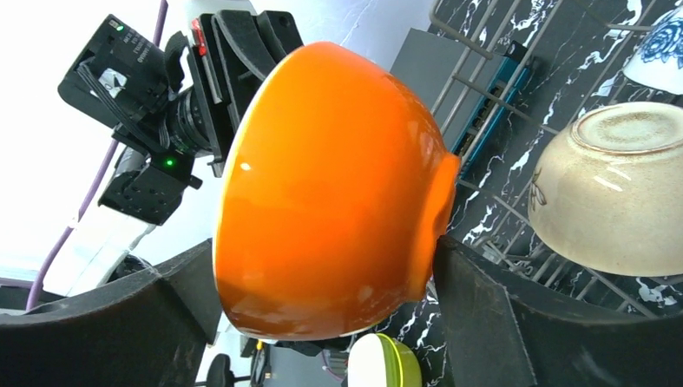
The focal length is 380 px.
Prompt: Compute the norm of the vector from the spot at (x=541, y=348) to the spot at (x=125, y=116). Measure in millimetres.
Response: It's about 296 mm.

Prompt: What's the depth of the spot at (x=585, y=233) in this frame in millimetres?
Response: It's 213 mm away.

Prompt: Find the distance between the spot at (x=524, y=175) and the camera. Measure in millimetres.
Response: That's 426 mm.

Prompt: Compare the depth of the spot at (x=419, y=344) and the spot at (x=541, y=348); which is closer to the camera?
Response: The spot at (x=541, y=348) is in front.

Prompt: Can you tell how far the spot at (x=302, y=376) is from the camera in millimetres?
Response: It's roughly 812 mm from the lens.

Prompt: Does the spot at (x=397, y=253) lie beyond 50 mm of the camera? (Y/N)
Response: Y

